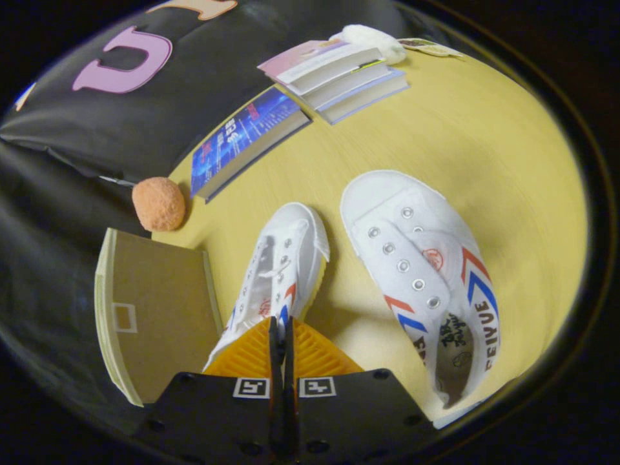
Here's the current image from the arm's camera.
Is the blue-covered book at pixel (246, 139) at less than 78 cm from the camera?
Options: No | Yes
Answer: Yes
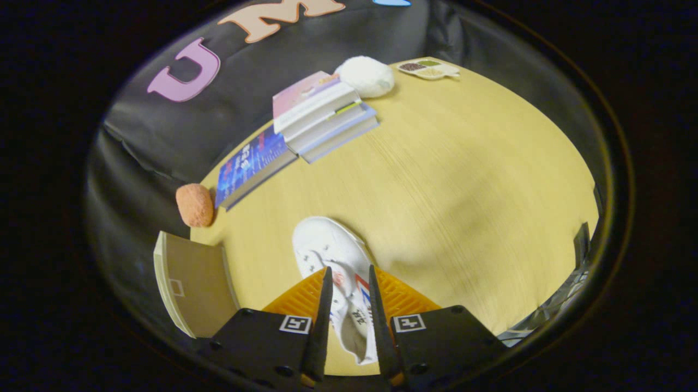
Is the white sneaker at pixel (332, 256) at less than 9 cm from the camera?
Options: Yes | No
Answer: No
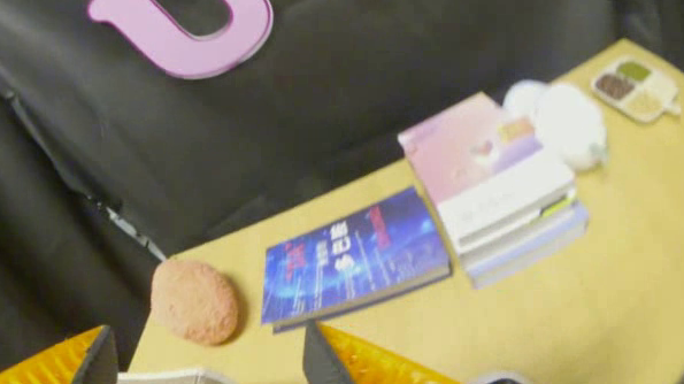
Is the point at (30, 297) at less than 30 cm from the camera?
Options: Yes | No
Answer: No
